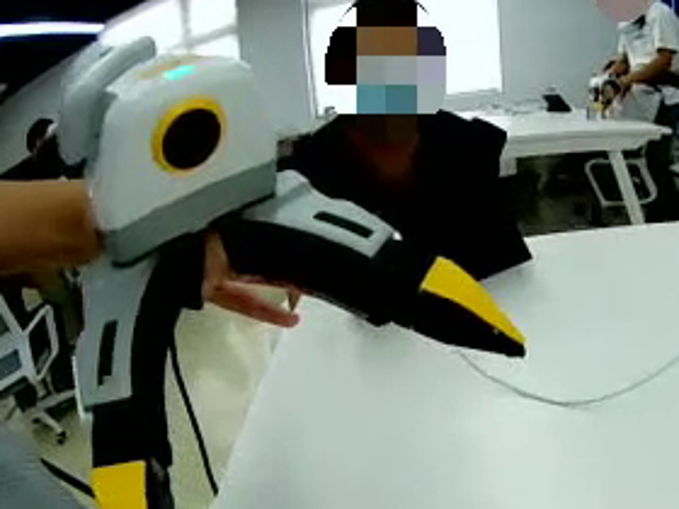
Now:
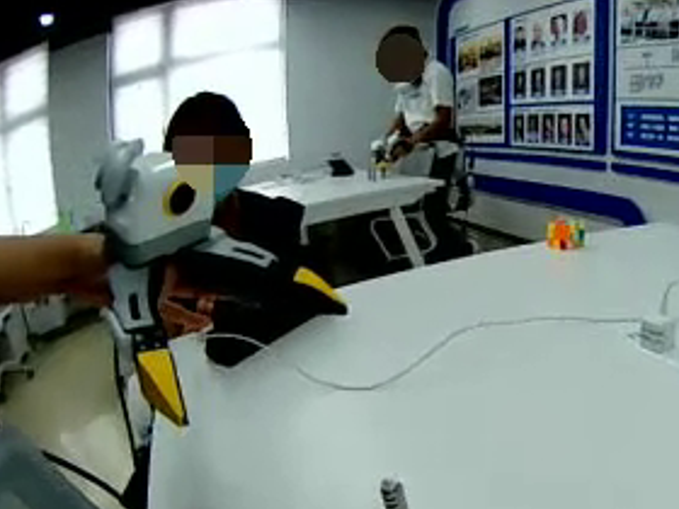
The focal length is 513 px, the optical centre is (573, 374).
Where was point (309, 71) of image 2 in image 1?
[521, 7]
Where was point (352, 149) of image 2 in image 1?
[568, 85]
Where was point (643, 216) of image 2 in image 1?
out of view
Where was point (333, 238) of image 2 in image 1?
[542, 174]
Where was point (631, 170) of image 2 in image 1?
out of view
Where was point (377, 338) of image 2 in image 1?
[588, 322]
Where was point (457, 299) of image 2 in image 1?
out of view
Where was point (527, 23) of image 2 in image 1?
out of view
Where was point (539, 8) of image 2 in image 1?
out of view
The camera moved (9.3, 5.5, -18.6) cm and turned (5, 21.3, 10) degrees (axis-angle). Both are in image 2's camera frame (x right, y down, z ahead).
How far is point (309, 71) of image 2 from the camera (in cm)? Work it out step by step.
Same point in image 1: (521, 7)
Lens distortion: too large to triangulate
Estimated depth ≈ 353.1 cm
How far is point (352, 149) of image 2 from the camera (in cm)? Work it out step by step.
Same point in image 1: (568, 85)
Lens distortion: too large to triangulate
Estimated depth ≈ 407.9 cm
